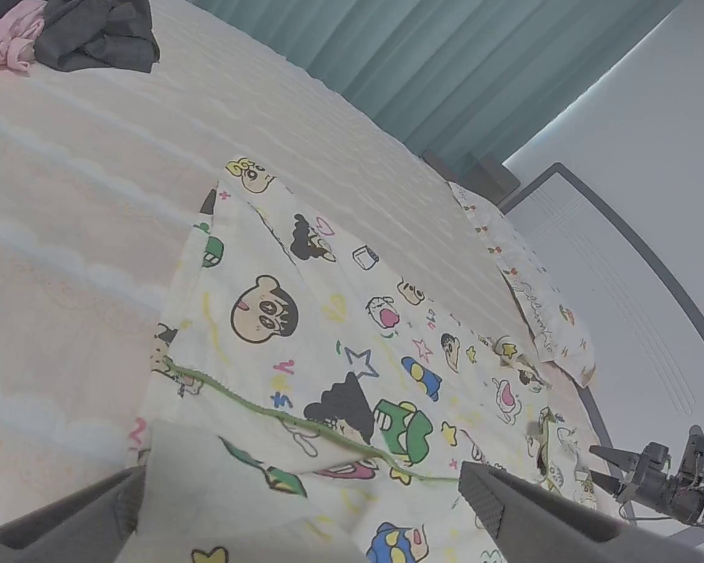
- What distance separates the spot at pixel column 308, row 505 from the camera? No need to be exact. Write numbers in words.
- Twelve centimetres.
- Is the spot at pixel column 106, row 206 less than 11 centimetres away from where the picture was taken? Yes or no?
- No.
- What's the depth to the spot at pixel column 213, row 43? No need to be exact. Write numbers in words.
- Fifty-five centimetres.
